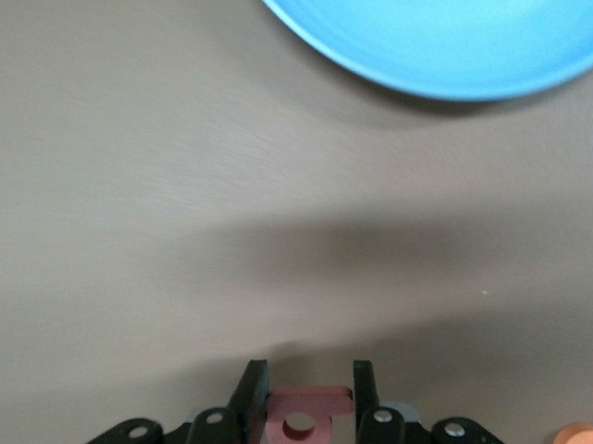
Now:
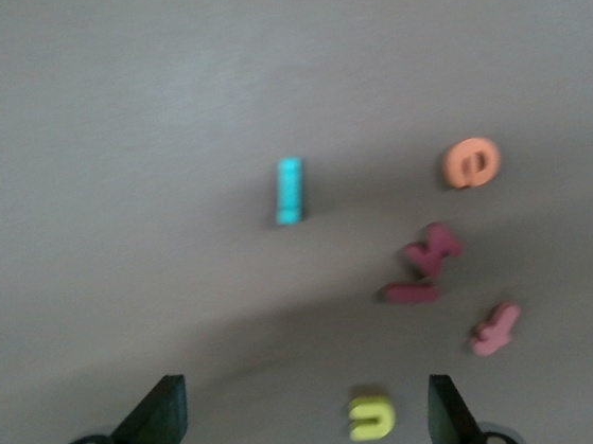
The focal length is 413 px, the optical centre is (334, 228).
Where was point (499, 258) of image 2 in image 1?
out of view
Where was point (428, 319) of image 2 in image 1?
out of view
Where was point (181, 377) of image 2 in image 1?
on the gripper
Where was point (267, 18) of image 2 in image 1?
[382, 278]
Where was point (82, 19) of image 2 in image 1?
[185, 257]
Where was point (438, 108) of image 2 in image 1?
[550, 387]
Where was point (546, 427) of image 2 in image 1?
out of view
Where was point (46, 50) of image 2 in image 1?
[139, 283]
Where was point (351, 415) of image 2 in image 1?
out of view
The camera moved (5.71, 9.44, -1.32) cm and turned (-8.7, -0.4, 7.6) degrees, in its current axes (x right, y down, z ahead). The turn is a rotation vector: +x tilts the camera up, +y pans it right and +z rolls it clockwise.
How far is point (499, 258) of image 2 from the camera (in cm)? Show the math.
In image 1: out of view, so can't triangulate
Estimated depth ≈ 23.4 cm
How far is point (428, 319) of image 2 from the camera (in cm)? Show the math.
In image 1: out of view, so can't triangulate
Estimated depth ≈ 24.0 cm
